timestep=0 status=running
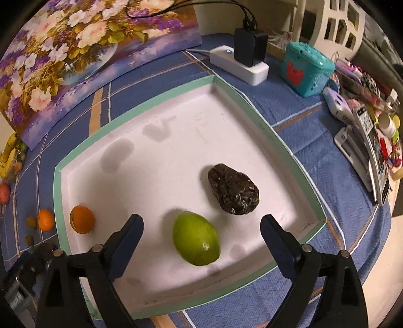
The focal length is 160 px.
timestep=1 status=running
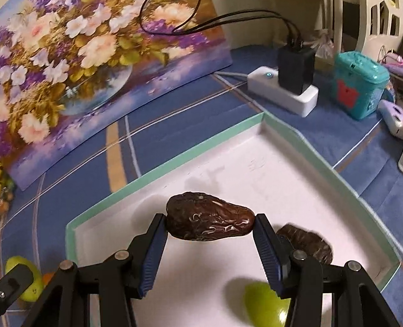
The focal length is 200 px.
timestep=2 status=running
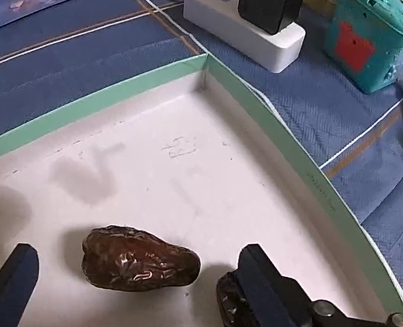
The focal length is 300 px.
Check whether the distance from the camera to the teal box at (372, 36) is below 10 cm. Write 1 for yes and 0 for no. 0
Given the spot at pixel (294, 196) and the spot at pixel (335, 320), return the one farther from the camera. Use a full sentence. In terms of distance to the camera, between the spot at pixel (294, 196) and the spot at pixel (335, 320) the larger belongs to the spot at pixel (294, 196).
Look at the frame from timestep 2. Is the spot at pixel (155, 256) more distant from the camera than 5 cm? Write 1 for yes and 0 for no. 1
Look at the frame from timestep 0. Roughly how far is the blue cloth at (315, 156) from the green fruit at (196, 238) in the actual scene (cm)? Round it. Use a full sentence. The direct distance between the blue cloth at (315, 156) and the green fruit at (196, 238) works out to 18 cm.
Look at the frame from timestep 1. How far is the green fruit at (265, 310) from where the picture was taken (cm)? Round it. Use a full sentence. The camera is separated from the green fruit at (265, 310) by 10 cm.
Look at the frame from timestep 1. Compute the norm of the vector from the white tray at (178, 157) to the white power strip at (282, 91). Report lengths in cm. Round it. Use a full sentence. Measured point to point, the white tray at (178, 157) and the white power strip at (282, 91) are 18 cm apart.
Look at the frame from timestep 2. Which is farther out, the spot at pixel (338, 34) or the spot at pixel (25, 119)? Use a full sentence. Of the spot at pixel (338, 34) and the spot at pixel (25, 119), the more distant from the viewpoint is the spot at pixel (338, 34).
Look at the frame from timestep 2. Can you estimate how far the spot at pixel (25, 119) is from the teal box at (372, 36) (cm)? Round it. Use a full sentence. The teal box at (372, 36) and the spot at pixel (25, 119) are 29 cm apart.
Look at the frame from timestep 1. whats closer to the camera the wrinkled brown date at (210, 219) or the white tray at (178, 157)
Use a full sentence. Of the white tray at (178, 157) and the wrinkled brown date at (210, 219), the one nearer the lens is the wrinkled brown date.
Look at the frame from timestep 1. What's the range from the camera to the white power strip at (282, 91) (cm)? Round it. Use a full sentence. The depth of the white power strip at (282, 91) is 25 cm.
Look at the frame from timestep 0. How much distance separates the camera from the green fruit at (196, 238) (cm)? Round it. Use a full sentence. The green fruit at (196, 238) has a depth from the camera of 11 cm.
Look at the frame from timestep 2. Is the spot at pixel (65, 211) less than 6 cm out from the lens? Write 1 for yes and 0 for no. 0
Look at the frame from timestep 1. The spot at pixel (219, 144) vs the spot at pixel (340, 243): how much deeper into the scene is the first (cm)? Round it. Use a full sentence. Relative to the camera, the spot at pixel (219, 144) is deeper than the spot at pixel (340, 243) by 9 cm.
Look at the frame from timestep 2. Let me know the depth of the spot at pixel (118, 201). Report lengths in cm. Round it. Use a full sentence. Seen from the camera, the spot at pixel (118, 201) lies at a depth of 16 cm.
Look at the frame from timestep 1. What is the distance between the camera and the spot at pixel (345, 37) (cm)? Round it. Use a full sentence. The distance between the camera and the spot at pixel (345, 37) comes out to 38 cm.
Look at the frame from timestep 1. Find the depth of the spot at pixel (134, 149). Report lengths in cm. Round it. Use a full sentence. The distance from the camera to the spot at pixel (134, 149) is 28 cm.
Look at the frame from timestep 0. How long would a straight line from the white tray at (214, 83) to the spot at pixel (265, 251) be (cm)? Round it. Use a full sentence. Between the white tray at (214, 83) and the spot at pixel (265, 251), the distance is 23 cm.
